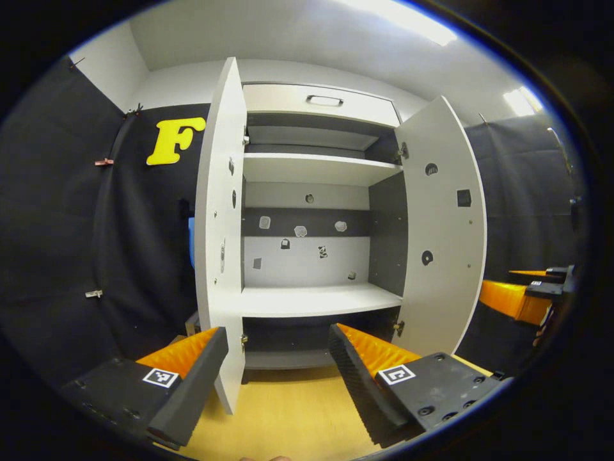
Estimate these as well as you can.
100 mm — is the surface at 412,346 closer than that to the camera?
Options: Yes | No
No
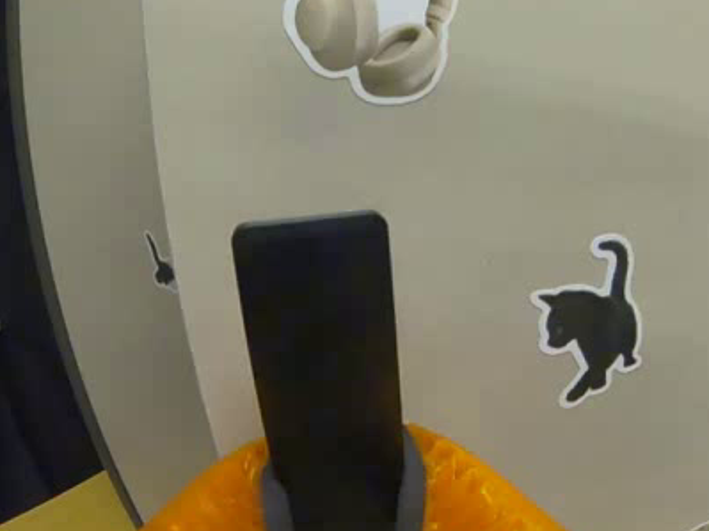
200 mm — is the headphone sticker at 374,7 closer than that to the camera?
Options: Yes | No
Yes
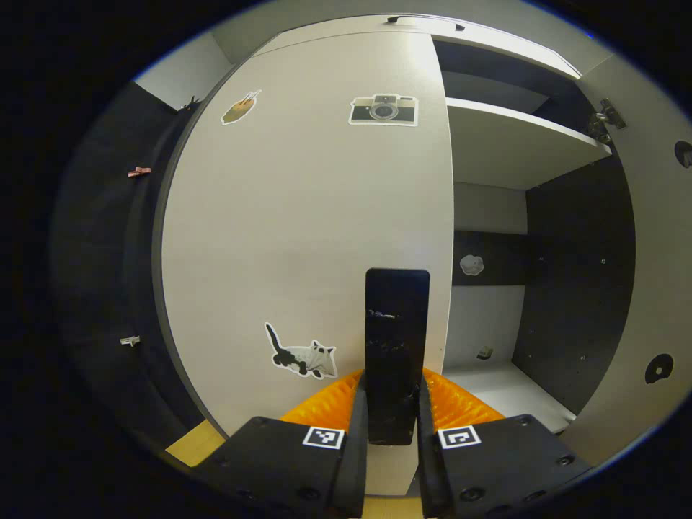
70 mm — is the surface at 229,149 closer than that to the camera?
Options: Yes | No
No
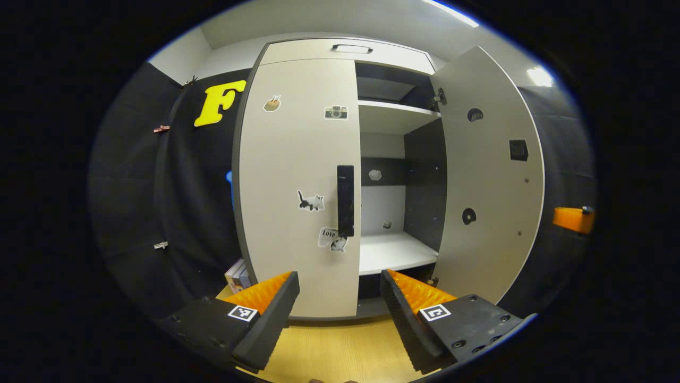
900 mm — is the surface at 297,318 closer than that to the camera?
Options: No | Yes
Yes
